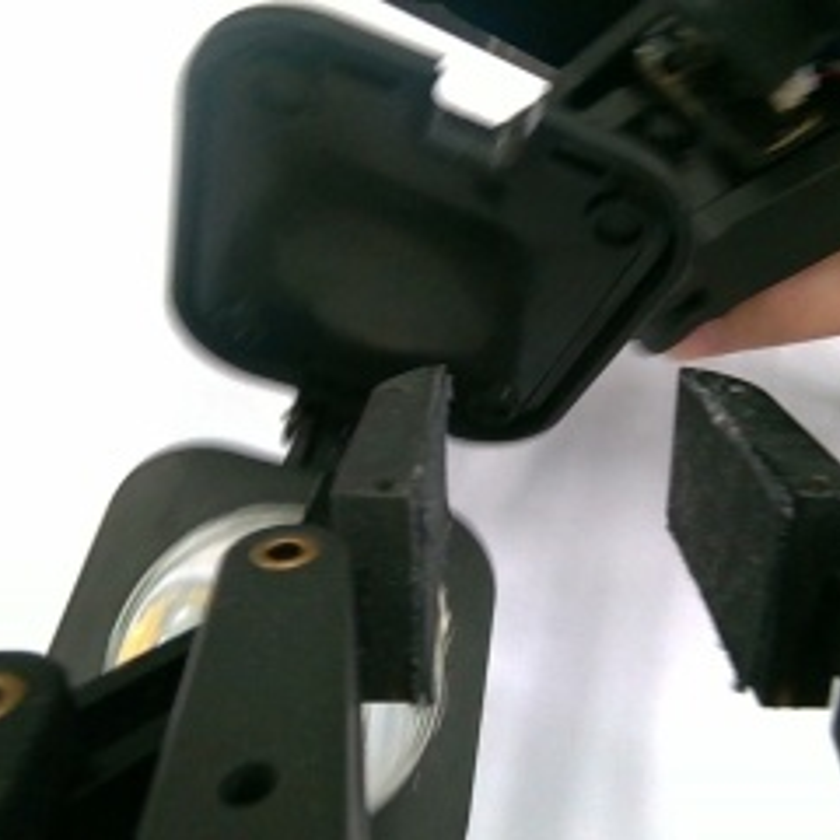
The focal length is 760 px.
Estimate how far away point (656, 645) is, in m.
0.255
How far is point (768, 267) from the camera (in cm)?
15.8
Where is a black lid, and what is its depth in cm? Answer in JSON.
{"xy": [407, 239], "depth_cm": 11.6}
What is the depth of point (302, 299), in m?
0.129
